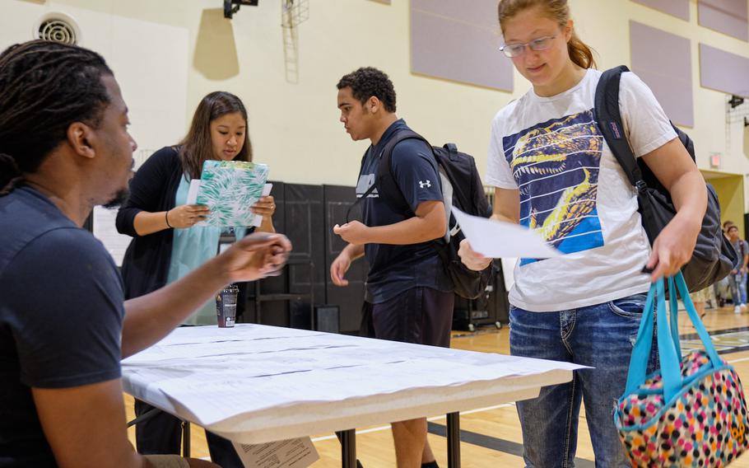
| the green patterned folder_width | 0.22 m |
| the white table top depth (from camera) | 2.05 m |
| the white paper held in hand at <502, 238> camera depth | 2.02 m |
